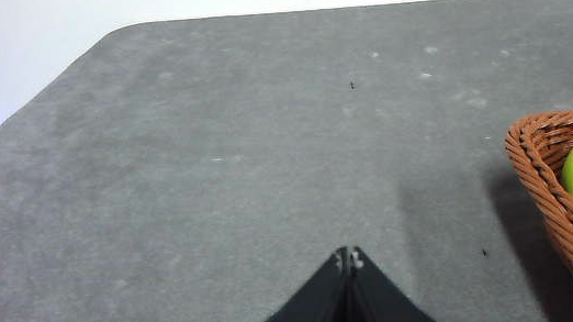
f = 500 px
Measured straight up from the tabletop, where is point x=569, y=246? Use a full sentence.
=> Relative to the tabletop, the height of point x=569, y=246 is 59 mm.
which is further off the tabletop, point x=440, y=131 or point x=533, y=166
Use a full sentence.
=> Of point x=440, y=131 and point x=533, y=166, point x=533, y=166 is higher.
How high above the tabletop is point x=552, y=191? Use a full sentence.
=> Relative to the tabletop, the height of point x=552, y=191 is 65 mm.
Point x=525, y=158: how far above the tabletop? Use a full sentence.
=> Point x=525, y=158 is 64 mm above the tabletop.
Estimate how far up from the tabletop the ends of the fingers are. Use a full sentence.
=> To bring its tips level with the tabletop, the hand must descend 116 mm.
